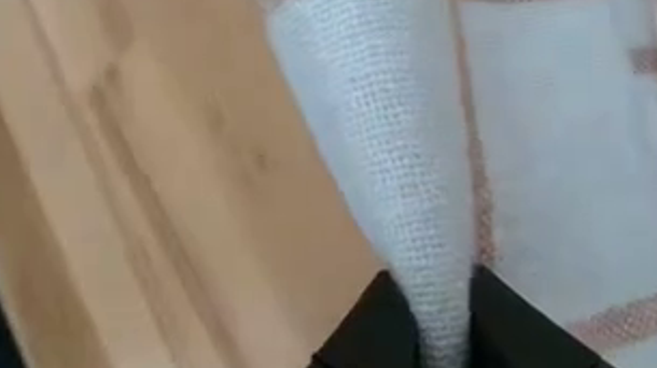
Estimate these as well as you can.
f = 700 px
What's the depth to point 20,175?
31 centimeters
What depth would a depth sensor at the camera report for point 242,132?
25 centimeters
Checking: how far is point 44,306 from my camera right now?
31 centimeters
